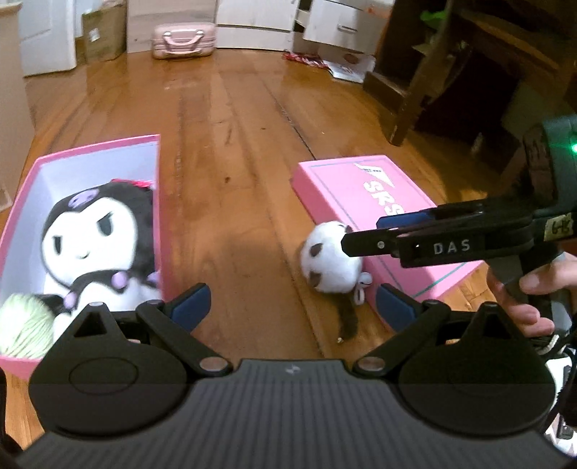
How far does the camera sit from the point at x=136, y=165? 327 mm.
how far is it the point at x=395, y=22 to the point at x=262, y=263 1014 mm.
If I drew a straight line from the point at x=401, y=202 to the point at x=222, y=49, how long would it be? 1185 mm.
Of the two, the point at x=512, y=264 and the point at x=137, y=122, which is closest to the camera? The point at x=512, y=264.
